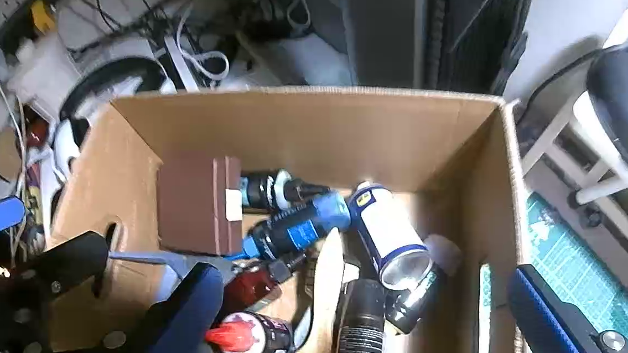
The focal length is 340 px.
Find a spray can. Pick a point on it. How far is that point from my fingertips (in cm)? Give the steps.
Where the fingertips would meet: pixel (365, 264), depth ≈ 12.9 cm
Spray can: pixel (398, 252), depth ≈ 24.2 cm
Forward = object depth − fingertip depth = 24.2 − 12.9 = 11.3 cm
Right of the fingertips ≈ 2.5 cm
Down from the fingertips ≈ 2.3 cm
Straight-line distance = √(forward² + right² + down²) = √(11.3² + 2.5² + 2.3²) = 11.8 cm
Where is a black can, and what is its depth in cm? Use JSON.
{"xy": [361, 337], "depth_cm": 22.2}
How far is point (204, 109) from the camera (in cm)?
25.0
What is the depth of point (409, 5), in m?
0.200
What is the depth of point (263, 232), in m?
0.299
